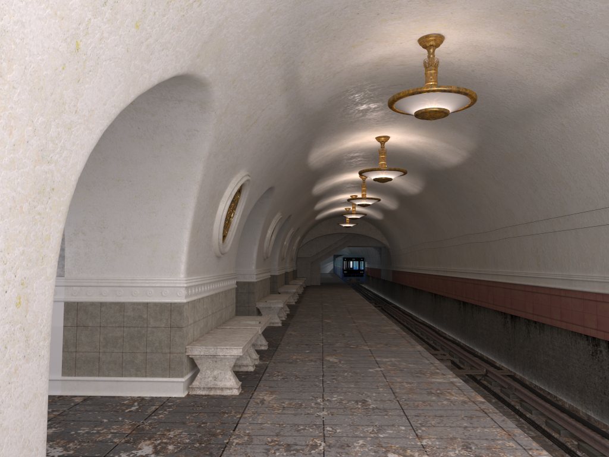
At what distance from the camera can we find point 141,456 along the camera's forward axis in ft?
12.5

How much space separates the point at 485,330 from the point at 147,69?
12326 millimetres

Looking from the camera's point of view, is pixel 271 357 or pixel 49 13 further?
pixel 271 357

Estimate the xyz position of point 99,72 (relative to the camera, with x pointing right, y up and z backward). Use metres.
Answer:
(-1.09, 0.82, -2.79)

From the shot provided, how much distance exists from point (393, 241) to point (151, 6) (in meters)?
25.7

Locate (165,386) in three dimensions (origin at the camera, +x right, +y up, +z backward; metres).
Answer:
(-1.46, -1.65, -5.51)

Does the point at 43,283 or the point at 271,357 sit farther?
the point at 271,357

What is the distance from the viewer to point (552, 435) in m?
7.60

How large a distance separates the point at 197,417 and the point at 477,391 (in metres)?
7.36

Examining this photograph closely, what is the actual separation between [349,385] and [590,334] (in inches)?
174

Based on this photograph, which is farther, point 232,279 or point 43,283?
point 232,279

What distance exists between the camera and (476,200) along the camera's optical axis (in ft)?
40.2

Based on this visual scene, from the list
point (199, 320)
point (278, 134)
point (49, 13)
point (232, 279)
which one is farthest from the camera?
point (232, 279)

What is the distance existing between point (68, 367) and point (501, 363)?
32.9 ft

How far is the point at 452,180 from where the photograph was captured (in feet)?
41.4

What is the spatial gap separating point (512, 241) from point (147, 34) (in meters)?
9.80

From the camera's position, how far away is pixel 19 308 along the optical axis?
8.30 feet

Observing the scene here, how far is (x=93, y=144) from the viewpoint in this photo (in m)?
3.01

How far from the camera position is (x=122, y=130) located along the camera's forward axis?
16.5ft

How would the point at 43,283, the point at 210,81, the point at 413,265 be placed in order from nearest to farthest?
the point at 43,283, the point at 210,81, the point at 413,265

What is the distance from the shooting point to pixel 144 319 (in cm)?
556

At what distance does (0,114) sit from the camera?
7.12ft

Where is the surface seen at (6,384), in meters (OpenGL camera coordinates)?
(-1.38, -0.72, -2.44)
